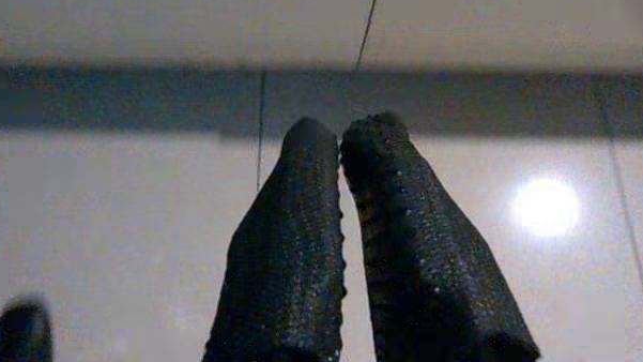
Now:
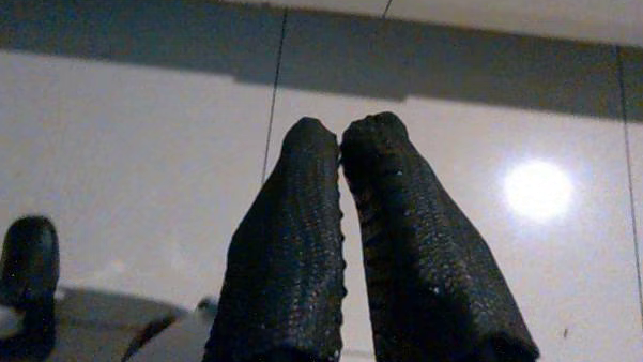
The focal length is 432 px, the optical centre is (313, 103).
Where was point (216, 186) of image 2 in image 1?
[211, 248]
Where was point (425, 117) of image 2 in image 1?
hidden
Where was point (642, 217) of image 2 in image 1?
[642, 236]
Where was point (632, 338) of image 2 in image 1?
out of view
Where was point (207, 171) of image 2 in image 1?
[200, 234]
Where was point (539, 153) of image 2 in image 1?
[530, 181]
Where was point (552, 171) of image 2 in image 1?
[545, 198]
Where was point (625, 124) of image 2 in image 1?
[611, 143]
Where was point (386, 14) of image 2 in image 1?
[363, 59]
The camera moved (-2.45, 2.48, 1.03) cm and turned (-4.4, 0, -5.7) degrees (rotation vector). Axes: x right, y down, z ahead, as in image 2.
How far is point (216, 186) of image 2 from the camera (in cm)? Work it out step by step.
Same point in image 1: (211, 248)
Lens distortion: small
Corrected for the turn = (211, 248) rotated by (4.4, 0, 5.7) degrees = (201, 201)
Disparity in x = 201 − 216 = -15 px
Pixels from centre = 201 − 313 = -112 px
Depth = (focal length × move right − pixels from centre × move ahead) ÷ disparity = (432 × (-2.45) − (-112) × 1.03) ÷ (-15) = (-1058.4 − (-115.36)) ÷ (-15) = -943.04 ÷ (-15) = 62.9 cm
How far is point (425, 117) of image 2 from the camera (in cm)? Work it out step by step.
Same point in image 1: hidden, so can't triangulate
Depth by eye ≈ 67.4 cm
